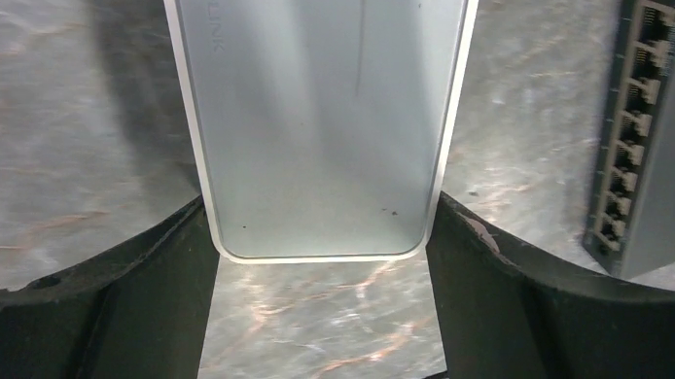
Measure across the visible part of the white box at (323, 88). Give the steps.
True span ≈ 7.0 cm
Edge pixels: (181, 88), (460, 88)
Apparent span = 460 - 181 = 279 px
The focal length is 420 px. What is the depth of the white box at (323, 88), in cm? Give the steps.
Depth = focal length * true span / apparent span = 420 * 7.0 / 279 = 10.5 cm
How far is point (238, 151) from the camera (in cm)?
11.4
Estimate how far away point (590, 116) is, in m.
0.173
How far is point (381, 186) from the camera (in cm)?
12.3
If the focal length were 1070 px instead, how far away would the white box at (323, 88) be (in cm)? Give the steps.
Depth = focal length * true span / apparent span = 1070 * 7.0 / 279 = 26.8 cm
